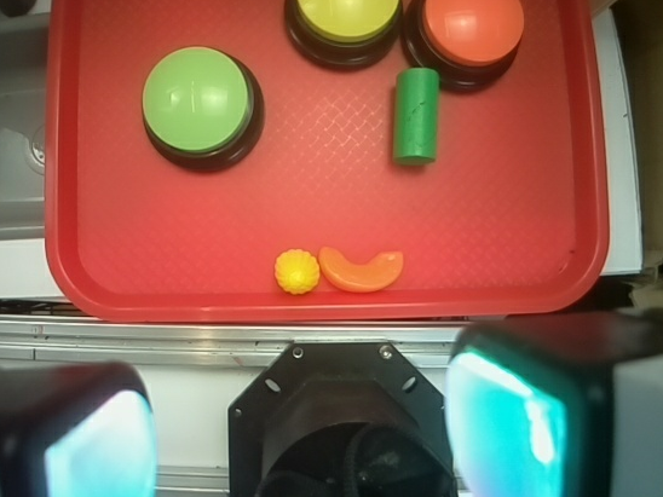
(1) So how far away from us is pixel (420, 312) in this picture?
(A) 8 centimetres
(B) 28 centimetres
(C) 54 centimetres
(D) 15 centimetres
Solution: B
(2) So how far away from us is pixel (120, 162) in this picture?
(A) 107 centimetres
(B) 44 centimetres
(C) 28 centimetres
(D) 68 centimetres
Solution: C
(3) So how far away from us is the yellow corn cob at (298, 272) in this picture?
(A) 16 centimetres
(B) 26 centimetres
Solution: B
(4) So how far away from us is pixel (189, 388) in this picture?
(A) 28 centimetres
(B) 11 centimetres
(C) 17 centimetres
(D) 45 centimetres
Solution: A
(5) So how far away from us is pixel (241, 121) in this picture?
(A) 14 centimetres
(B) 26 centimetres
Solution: B
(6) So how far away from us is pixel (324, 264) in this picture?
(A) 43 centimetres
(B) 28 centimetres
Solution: B
